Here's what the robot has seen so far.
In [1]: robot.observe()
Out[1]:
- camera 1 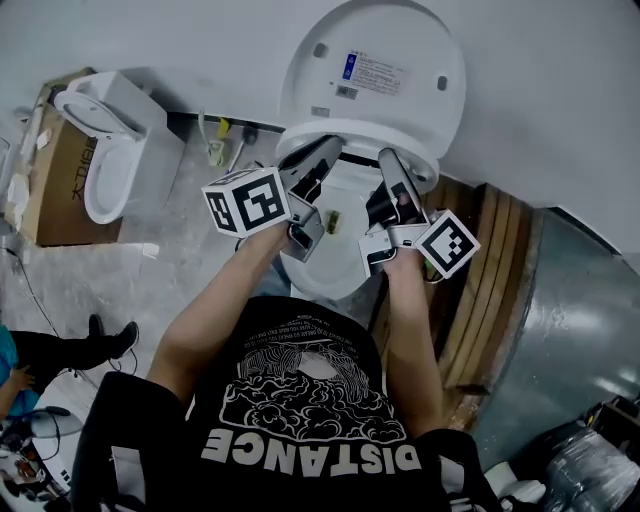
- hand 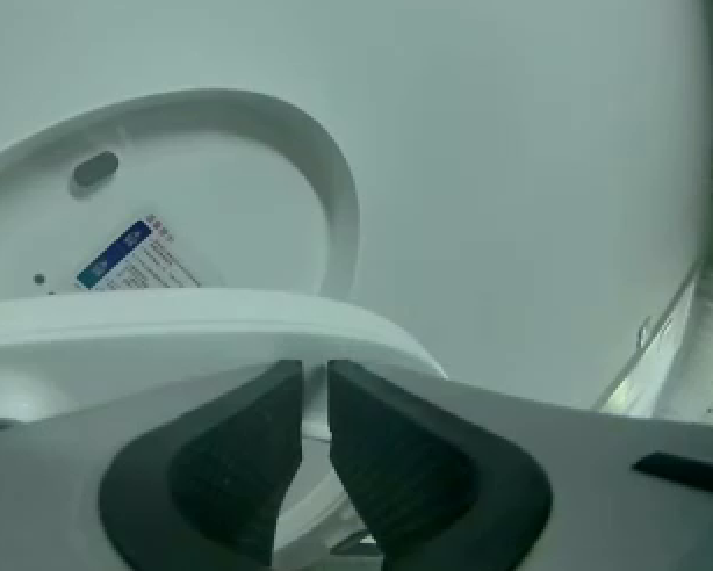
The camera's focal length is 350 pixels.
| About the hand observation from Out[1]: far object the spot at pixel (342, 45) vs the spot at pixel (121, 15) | spot at pixel (342, 45) |
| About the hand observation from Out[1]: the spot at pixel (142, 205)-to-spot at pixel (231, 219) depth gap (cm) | 5.9 |
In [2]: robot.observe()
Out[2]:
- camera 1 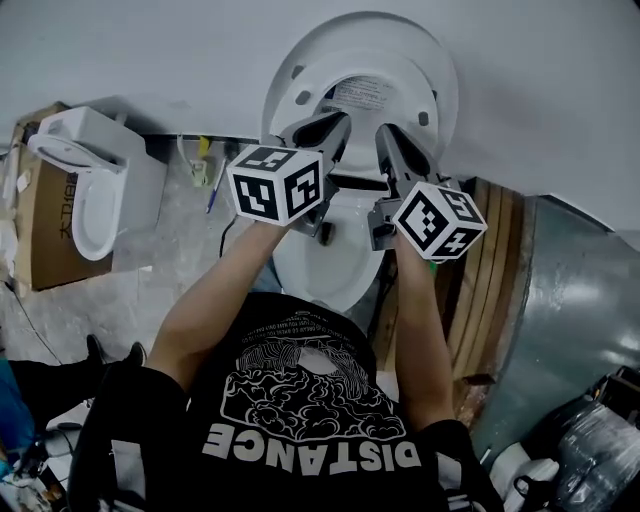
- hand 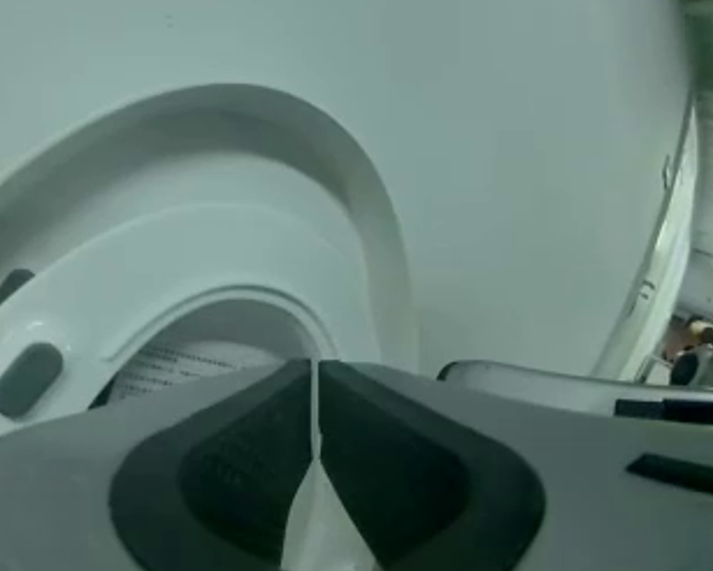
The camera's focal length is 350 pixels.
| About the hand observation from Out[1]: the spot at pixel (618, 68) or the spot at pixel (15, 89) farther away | spot at pixel (618, 68) |
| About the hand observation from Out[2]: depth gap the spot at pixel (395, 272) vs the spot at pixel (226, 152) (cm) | 10.7 |
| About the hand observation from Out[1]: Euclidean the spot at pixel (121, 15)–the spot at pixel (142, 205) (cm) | 16.9 |
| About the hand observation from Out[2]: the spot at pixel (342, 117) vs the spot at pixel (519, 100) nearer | spot at pixel (342, 117) |
